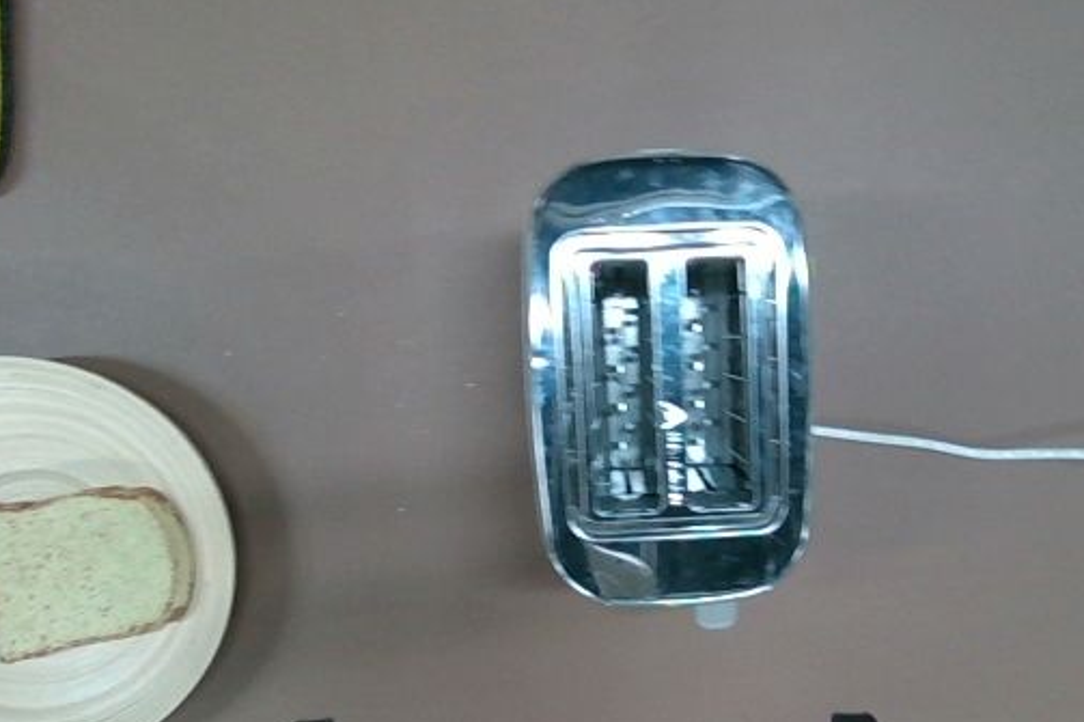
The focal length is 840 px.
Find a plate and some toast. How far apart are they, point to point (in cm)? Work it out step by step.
Plate: pixel (117, 427), depth ≈ 59.3 cm
Toast: pixel (76, 574), depth ≈ 60.8 cm
Offset across the image ≈ 11.5 cm
Depth offset = 60.8 − 59.3 = 1.5 cm
Straight-line distance = √(offset across the image² + depth offset²) = √(11.5² + 1.5²) = 11.6 cm
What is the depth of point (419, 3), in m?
0.597
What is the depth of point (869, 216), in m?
0.623
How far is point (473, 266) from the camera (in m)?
0.618
